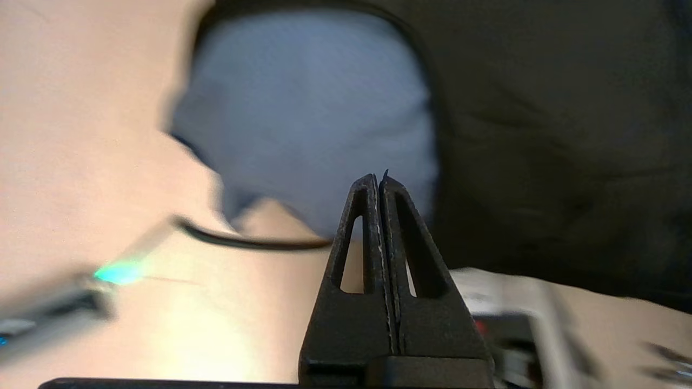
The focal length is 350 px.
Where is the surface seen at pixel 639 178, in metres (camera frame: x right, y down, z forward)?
(0.273, -0.019, 0.326)

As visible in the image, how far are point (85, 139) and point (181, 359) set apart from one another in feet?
1.838

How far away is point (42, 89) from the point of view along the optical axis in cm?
83.2

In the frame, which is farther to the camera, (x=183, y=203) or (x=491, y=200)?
(x=183, y=203)

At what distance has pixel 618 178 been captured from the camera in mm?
324

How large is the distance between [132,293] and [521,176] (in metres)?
0.826

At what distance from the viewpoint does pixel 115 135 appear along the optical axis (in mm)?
840

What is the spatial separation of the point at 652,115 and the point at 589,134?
6.3cm

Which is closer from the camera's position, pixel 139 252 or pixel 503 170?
pixel 503 170

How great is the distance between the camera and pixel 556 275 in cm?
41.5

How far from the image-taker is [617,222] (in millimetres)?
348

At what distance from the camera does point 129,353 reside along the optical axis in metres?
0.761

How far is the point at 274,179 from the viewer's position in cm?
36.7

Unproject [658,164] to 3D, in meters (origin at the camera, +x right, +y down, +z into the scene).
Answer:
(0.290, -0.032, 0.325)

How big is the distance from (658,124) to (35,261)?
1.088 meters

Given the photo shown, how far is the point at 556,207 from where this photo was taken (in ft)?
1.126

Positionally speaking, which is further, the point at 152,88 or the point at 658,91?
the point at 152,88

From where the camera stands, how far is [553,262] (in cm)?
39.4

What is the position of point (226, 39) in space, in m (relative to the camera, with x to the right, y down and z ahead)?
(-0.109, -0.144, 0.316)

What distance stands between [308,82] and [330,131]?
0.046m

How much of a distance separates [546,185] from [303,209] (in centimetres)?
24.5
